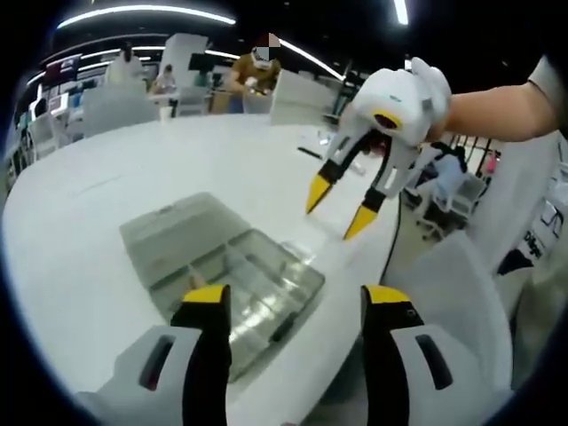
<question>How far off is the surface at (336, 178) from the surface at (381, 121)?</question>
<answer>3.4 inches</answer>
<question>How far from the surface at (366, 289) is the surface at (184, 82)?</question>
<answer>163.8 inches</answer>
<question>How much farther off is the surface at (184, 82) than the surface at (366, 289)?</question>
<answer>99.7 inches</answer>
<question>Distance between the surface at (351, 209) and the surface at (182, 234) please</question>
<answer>14.9 inches</answer>
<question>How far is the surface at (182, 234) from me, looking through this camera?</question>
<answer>9.7 inches</answer>
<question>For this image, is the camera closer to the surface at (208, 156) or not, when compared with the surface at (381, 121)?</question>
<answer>no</answer>
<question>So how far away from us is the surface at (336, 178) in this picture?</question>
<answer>8.3 inches</answer>
